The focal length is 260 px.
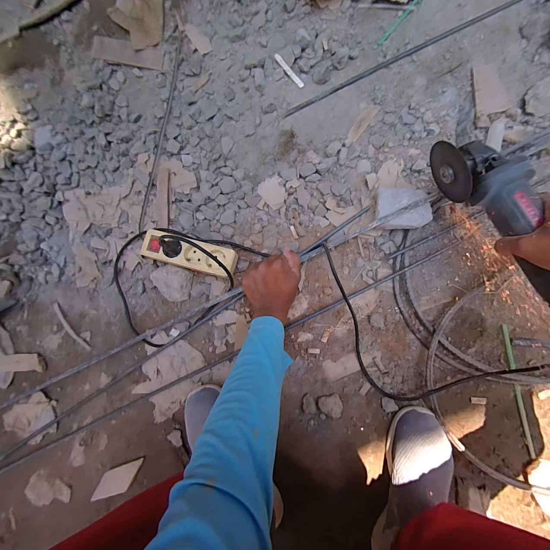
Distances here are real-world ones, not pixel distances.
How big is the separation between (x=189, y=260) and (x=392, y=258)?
0.396m

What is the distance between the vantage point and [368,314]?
0.507m

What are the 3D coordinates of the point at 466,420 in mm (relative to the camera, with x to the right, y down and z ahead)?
(346, 263, 474)

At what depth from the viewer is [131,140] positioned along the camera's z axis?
55.3 cm

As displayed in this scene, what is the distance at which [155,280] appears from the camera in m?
0.546

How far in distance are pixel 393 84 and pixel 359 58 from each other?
0.088m

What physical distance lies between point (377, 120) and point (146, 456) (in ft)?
2.694

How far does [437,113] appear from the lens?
53.4 cm

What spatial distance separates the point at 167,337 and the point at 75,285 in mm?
242

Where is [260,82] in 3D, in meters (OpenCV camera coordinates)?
(-0.030, -0.388, 0.528)

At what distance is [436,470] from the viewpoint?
0.434 metres

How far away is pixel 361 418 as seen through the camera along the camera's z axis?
0.492 meters

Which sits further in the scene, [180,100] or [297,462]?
[180,100]

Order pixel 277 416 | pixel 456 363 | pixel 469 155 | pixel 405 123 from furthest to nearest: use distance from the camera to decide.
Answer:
pixel 405 123, pixel 456 363, pixel 469 155, pixel 277 416

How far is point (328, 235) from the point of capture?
52.1 centimetres

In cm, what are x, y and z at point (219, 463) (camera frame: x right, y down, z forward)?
(-5.4, 18.3, 25.4)

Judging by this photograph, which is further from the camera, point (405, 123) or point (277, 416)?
point (405, 123)

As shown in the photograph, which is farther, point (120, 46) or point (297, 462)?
point (120, 46)

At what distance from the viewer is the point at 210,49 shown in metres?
0.542

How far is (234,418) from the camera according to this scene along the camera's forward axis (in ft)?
0.961

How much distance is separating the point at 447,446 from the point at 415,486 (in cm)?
8.8

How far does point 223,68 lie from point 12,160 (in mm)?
498

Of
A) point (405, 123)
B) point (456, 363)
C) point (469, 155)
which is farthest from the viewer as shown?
point (405, 123)
